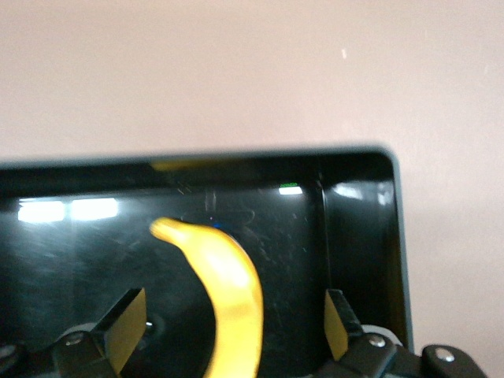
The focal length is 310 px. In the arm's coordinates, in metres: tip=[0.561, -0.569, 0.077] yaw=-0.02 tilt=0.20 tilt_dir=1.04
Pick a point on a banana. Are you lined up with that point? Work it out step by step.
Banana: pixel (224, 294)
Going straight down, the gripper lands at: (233, 296)
Gap right in the picture ≈ -0.006 m
Gap up in the picture ≈ 0.001 m
Picture right, in the arm's axes = (cos(yaw), sin(yaw)) = (cos(-0.02), sin(-0.02)) = (1.000, -0.020)
Picture up, in the arm's axes = (-sin(yaw), cos(yaw)) = (0.020, 1.000)
Move = gap right · picture right + gap up · picture up = -0.006 · (1.000, -0.020) + 0.001 · (0.020, 1.000) = (-0.006, 0.001) m
Goal = tip + move = (0.561, -0.569) + (-0.006, 0.001) = (0.555, -0.568) m
Distance to move = √((-0.006)² + 0.001²) = 0.006 m
Lined up (within 0.02 m)? 0.006 < 0.02, so yes
